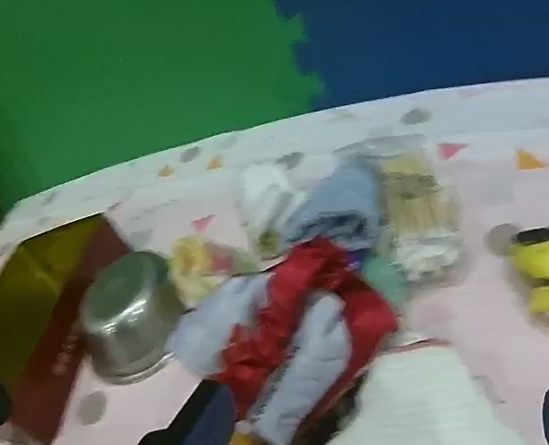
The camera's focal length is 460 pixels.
The spot at x=196, y=333 has a depth from the camera of 208 mm.
Seen from the camera, the spot at x=169, y=119 lies at a depth of 621 mm.
The camera sees the spot at x=97, y=29 at a depth of 562 mm.
Measured from the camera, the spot at x=17, y=145 is 731 mm away.
